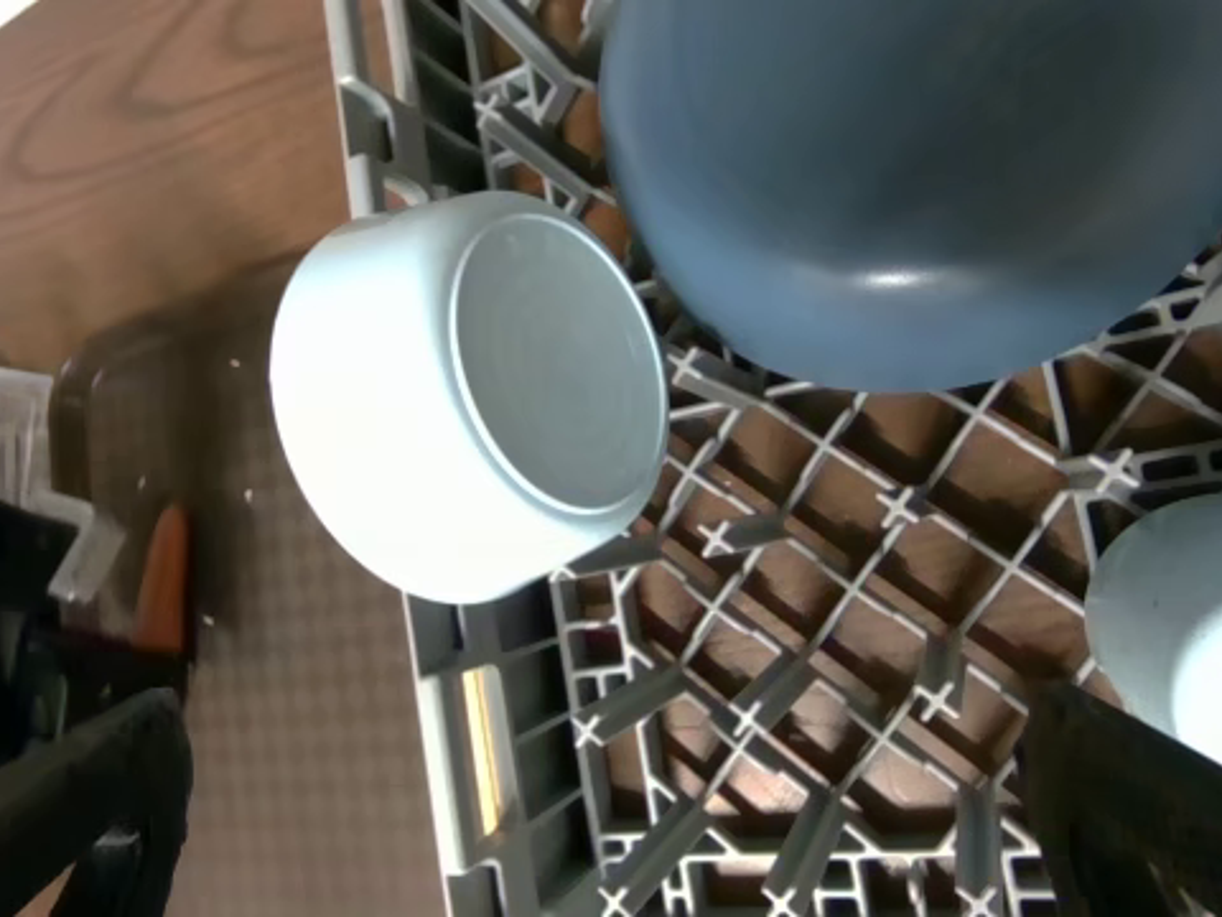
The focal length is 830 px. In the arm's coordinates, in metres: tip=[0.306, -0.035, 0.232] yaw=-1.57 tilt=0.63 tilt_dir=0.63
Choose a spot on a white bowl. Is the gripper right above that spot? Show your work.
White bowl: pixel (472, 378)
Spot straight below the gripper: (866, 587)
Gap right in the picture ≈ -0.064 m
Gap up in the picture ≈ 0.058 m
Picture right, in the arm's axes = (cos(yaw), sin(yaw)) = (cos(-1.57), sin(-1.57)) = (0.001, -1.000)
Picture up, in the arm's axes = (-sin(yaw), cos(yaw)) = (1.000, 0.001)
Move = gap right · picture right + gap up · picture up = -0.064 · (0.001, -1.000) + 0.058 · (1.000, 0.001) = (0.058, 0.064) m
Target = tip + move = (0.306, -0.035) + (0.058, 0.064) = (0.364, 0.029) m
Distance to move = √(0.058² + 0.064²) = 0.086 m
Lined up (within 0.02 m)? 0.086 ≥ 0.02, so no
